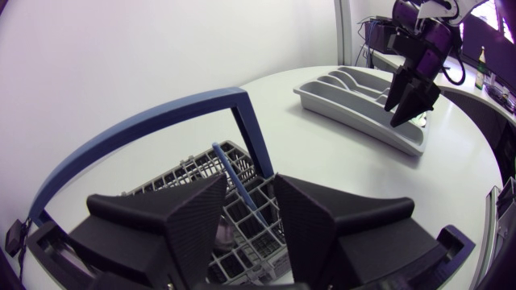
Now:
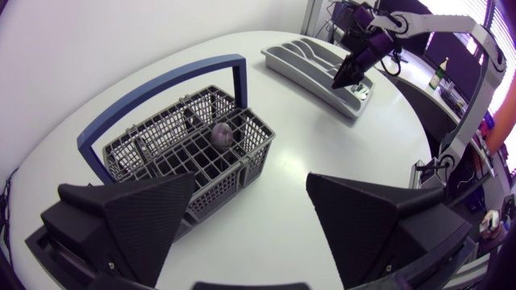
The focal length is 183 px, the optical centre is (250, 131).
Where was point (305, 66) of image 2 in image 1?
[348, 99]
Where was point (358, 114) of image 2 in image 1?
[422, 149]
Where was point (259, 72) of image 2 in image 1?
[296, 117]
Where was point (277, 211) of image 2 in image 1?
out of view
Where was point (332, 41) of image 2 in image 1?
[372, 67]
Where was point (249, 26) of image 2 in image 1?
[282, 67]
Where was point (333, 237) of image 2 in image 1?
on the gripper
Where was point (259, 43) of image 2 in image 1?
[291, 82]
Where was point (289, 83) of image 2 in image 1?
[332, 124]
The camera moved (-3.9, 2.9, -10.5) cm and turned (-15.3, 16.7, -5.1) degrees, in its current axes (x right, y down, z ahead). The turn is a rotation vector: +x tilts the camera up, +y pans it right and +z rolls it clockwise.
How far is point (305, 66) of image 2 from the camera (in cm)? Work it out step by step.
In image 1: (348, 99)
Lens distortion: too large to triangulate
Depth ≈ 54.9 cm
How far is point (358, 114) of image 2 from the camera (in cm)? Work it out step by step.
In image 1: (422, 149)
Lens distortion: too large to triangulate
Depth ≈ 42.8 cm
